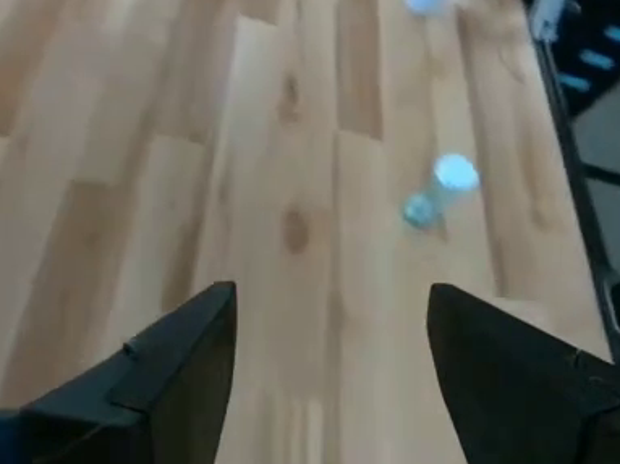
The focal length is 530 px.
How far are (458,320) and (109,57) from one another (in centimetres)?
36.9

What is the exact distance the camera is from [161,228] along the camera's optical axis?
0.332 meters

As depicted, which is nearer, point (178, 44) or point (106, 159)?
point (106, 159)

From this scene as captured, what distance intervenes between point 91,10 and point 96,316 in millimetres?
247

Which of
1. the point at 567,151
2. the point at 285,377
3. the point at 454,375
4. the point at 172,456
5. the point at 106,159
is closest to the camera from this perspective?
the point at 172,456

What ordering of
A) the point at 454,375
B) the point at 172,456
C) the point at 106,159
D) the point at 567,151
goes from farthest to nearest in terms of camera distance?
the point at 567,151 → the point at 106,159 → the point at 454,375 → the point at 172,456

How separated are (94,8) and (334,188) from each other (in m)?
0.234

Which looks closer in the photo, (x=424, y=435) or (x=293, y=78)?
(x=424, y=435)

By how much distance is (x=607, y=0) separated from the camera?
0.639 meters

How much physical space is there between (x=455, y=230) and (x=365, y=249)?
0.082 meters

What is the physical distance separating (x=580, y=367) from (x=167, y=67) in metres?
0.383

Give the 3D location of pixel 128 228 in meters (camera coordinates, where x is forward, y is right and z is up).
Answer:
(0.325, -0.114, 0.002)

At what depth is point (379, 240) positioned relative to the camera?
382 millimetres

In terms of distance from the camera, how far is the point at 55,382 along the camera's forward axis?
0.274 meters

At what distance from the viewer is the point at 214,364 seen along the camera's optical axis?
0.085 m

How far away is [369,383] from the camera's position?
33.0 centimetres

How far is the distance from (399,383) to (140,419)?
29.9 cm

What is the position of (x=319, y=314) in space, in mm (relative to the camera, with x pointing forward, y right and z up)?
(341, 6, -53)

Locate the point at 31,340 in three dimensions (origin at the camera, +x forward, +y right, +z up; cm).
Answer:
(27.9, -15.0, -5.8)

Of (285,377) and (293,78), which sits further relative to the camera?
(293,78)

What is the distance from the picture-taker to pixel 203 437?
0.260 feet

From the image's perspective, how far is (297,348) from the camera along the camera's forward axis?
12.80 inches

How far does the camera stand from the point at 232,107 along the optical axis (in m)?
0.395
